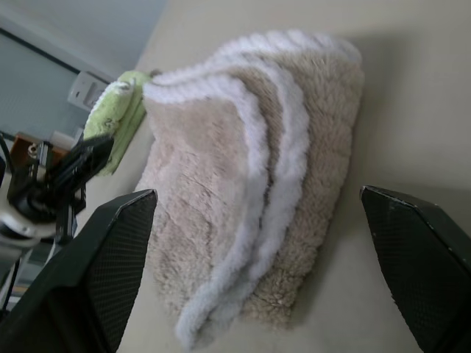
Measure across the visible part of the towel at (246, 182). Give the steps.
True size ≈ 11.8 cm
Edge pixels: (236, 318), (257, 33)
Size in pixels = √((257 − 236)² + (318 − 33)²) = 286 px
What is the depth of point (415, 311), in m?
0.07
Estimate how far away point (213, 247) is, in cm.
11.9
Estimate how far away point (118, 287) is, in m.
0.07
